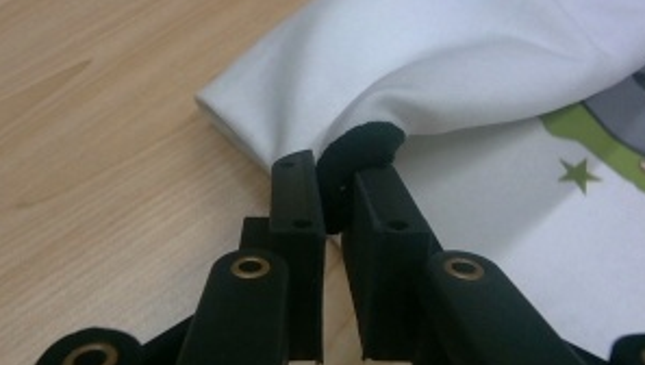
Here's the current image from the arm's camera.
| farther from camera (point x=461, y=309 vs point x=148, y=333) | Point x=148, y=333. |
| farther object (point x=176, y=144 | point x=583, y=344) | Point x=176, y=144. |
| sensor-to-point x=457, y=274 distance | 0.07 meters. |
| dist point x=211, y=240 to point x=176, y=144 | 0.04 meters. |
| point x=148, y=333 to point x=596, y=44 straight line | 0.17 meters. |
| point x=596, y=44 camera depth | 0.15 meters. |
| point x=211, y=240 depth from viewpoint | 0.16 meters. |
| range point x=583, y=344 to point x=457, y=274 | 0.09 meters. |
